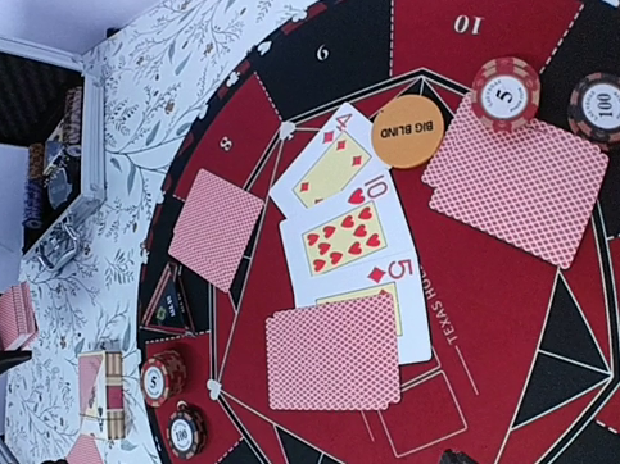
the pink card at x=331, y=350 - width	6.6 cm
